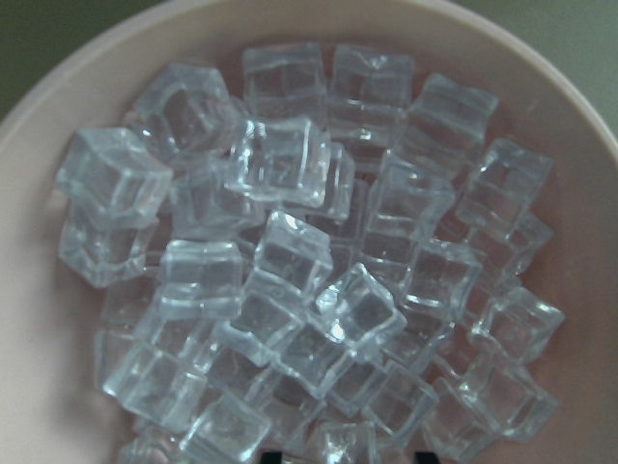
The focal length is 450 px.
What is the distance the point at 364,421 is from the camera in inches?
6.77

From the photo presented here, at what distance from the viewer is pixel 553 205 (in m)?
0.15

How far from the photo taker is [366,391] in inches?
6.64

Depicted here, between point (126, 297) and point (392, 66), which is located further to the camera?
point (126, 297)

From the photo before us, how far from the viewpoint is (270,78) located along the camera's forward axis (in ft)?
0.45

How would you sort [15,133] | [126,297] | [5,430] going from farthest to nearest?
[126,297] > [5,430] > [15,133]

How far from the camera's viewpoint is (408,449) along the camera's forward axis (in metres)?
0.17

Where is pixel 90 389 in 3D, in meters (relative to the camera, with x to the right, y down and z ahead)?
(-0.080, 0.058, 0.163)

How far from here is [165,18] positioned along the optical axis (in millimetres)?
103

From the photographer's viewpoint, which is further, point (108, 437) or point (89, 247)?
point (108, 437)

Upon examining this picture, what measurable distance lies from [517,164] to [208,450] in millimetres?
142

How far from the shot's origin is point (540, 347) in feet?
0.53

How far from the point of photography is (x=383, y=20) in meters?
0.12

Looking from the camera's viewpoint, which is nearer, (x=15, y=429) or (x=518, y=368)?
(x=15, y=429)

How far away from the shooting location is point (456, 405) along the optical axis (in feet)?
0.56

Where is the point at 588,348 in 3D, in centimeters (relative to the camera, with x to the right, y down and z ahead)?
(9.4, 4.0, 15.0)

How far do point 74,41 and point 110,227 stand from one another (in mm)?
111

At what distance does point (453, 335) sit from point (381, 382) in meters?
0.03

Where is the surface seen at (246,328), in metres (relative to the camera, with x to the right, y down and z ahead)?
(-0.021, 0.033, 0.149)

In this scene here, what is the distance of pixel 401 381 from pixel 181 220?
0.10 m

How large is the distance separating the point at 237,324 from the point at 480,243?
0.09 meters

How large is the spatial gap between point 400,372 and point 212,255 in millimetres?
84

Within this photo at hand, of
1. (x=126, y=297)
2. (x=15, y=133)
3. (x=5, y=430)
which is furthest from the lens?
(x=126, y=297)
